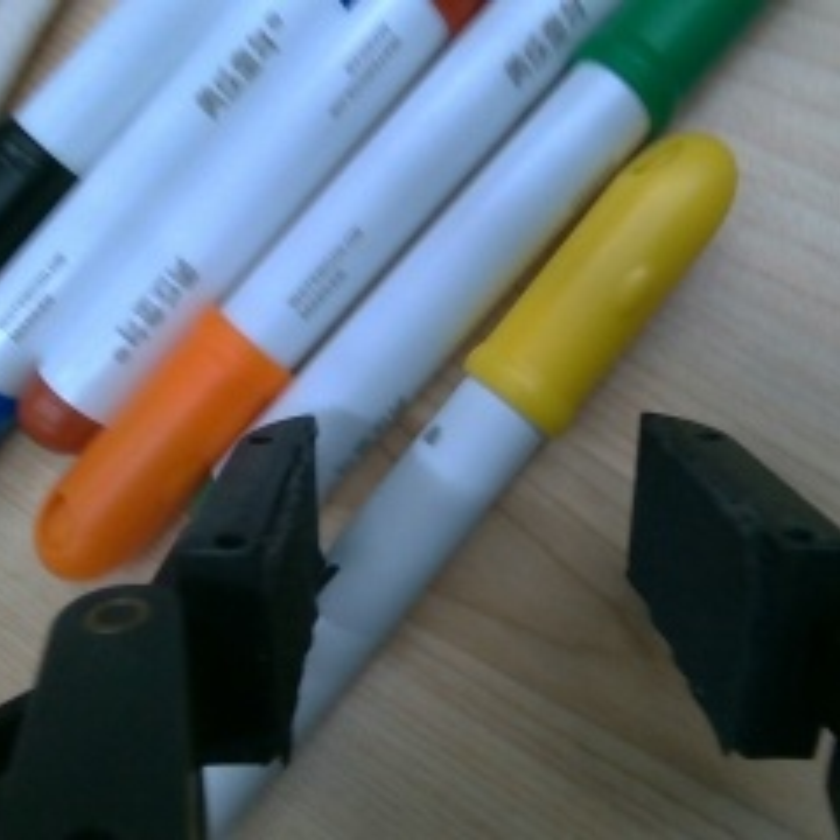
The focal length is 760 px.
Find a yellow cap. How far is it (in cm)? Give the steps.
Pixel: (628, 253)
Edge pixels: (508, 403), (718, 141)
Apparent span = sqrt((718 - 508)^2 + (403 - 141)^2) = 336 px
Actual span ≈ 4.7 cm
Depth = focal length * actual span / apparent span = 760 * 4.7 / 336 = 10.6 cm
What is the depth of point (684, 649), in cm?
8.2
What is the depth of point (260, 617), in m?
0.068
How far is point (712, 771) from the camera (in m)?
0.112
